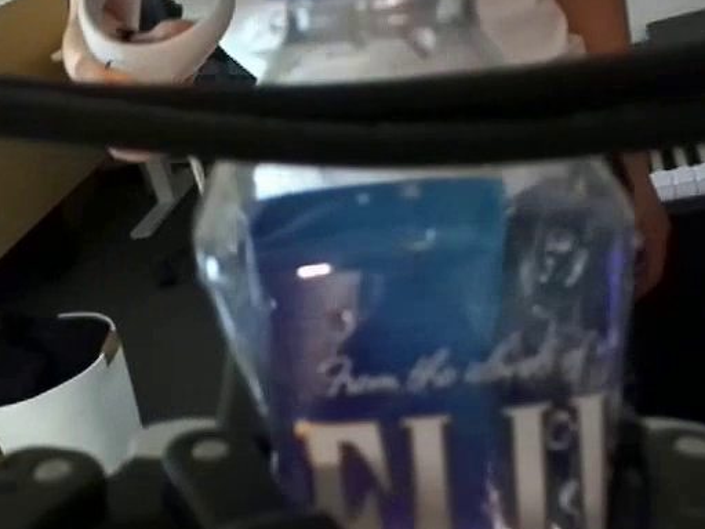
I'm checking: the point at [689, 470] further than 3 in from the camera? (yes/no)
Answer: yes
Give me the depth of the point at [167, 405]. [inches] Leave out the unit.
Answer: 101.3
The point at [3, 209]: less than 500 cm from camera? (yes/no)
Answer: yes
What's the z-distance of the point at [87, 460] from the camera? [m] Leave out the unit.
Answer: 0.118
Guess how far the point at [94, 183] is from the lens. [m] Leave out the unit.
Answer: 4.224
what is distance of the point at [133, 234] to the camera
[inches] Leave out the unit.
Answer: 154.3
